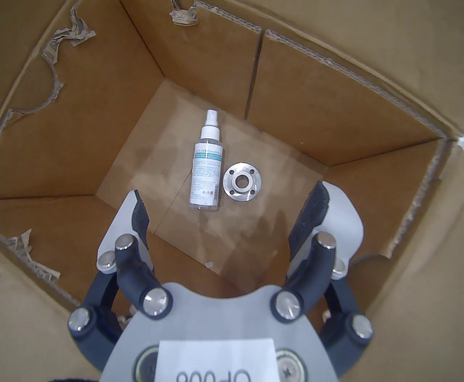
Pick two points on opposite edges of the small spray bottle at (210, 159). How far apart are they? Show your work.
Actual size ≈ 4.0 cm
Edges: (193, 158), (223, 161)
Apparent size = sqrt((223 - 193)^2 + (161 - 158)^2) = 30 px
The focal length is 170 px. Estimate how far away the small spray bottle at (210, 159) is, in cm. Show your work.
Depth = focal length * actual size / apparent size = 170 * 4.0 / 30 = 22.7 cm
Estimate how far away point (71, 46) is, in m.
0.14
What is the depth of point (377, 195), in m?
0.14
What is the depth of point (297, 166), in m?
0.26
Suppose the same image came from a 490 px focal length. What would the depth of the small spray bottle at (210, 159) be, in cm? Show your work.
Depth = focal length * actual size / apparent size = 490 * 4.0 / 30 = 65.3 cm
